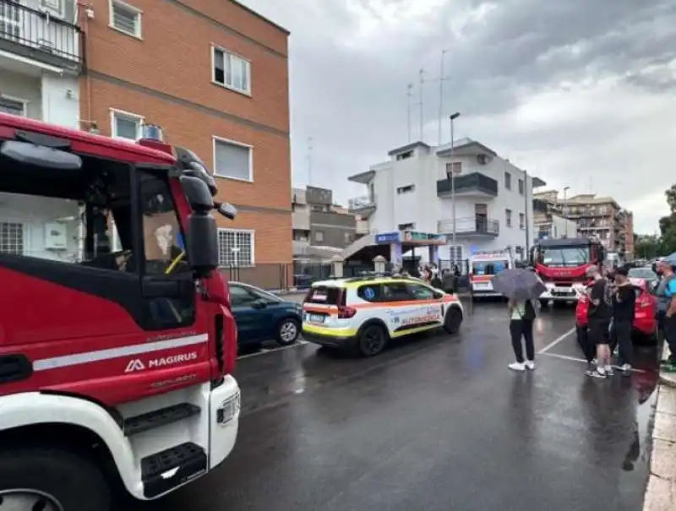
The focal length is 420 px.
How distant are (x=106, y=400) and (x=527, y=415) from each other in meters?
4.78

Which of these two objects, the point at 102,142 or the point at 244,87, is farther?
the point at 244,87

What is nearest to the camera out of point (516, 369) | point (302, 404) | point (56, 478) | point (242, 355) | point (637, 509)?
point (56, 478)

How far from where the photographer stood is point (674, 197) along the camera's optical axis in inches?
1492

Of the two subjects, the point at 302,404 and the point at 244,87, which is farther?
the point at 244,87

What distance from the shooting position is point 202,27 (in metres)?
16.0

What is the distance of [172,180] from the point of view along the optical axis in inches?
118

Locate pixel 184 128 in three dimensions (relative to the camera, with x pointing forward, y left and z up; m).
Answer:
(15.24, 5.52, 4.56)

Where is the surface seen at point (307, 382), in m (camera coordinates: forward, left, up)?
(7.06, 0.51, -2.11)

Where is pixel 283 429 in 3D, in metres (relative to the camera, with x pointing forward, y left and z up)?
(5.04, 0.65, -2.07)

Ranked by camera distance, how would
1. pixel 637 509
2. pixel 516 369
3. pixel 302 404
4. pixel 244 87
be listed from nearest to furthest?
1. pixel 637 509
2. pixel 302 404
3. pixel 516 369
4. pixel 244 87

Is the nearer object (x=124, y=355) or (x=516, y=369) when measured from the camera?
(x=124, y=355)

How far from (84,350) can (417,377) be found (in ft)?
18.6

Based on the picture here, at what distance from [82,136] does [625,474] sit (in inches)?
204

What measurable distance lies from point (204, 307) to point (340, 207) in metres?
71.0

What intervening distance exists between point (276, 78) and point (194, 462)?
60.4ft

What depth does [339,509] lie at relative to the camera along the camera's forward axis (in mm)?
3354

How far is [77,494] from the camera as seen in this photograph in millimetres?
2453

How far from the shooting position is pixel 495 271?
20406mm

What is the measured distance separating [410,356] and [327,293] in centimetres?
216

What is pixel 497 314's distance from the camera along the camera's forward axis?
15461 mm

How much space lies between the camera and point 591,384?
6.55m

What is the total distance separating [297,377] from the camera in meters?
7.40
